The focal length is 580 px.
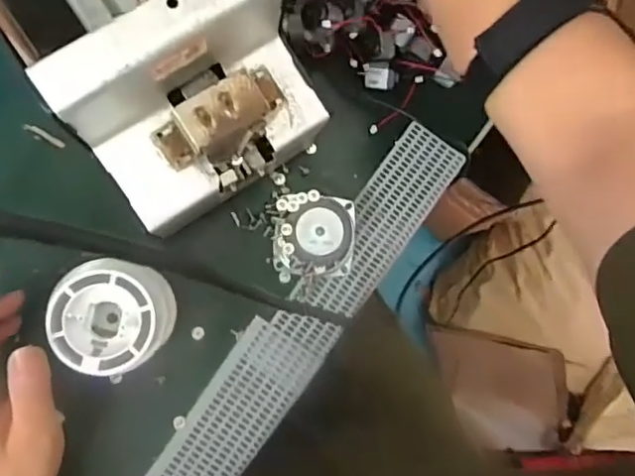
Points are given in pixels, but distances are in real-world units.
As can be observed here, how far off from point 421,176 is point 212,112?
0.176m

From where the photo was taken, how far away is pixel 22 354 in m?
0.285

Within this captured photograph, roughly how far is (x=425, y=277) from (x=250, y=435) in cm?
76.1

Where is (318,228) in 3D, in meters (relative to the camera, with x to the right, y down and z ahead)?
(0.001, -0.006, 0.378)

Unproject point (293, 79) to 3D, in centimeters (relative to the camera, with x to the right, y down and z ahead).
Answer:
(-1.4, -9.0, 32.7)

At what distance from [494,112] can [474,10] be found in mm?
56

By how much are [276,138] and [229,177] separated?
34mm

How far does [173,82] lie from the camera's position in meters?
0.314

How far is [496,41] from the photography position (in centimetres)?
29.0

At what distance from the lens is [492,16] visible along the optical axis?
290mm

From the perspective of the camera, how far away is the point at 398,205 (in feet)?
1.350

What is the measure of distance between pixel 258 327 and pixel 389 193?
13.1cm

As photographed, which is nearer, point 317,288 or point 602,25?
point 602,25

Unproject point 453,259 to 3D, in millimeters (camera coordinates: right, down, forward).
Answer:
(254, 40, 1075)

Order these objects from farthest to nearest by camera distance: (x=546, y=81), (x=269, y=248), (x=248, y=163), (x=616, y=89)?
(x=269, y=248), (x=248, y=163), (x=546, y=81), (x=616, y=89)

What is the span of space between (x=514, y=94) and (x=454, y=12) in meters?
0.054

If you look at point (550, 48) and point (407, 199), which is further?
point (407, 199)

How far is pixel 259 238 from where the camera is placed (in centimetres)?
39.7

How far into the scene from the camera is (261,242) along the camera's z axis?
0.397 meters

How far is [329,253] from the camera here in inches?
14.83

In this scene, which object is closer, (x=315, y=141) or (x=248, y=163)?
(x=248, y=163)

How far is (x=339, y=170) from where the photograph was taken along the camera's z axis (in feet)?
1.345

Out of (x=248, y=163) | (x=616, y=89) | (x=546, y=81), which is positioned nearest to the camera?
(x=616, y=89)
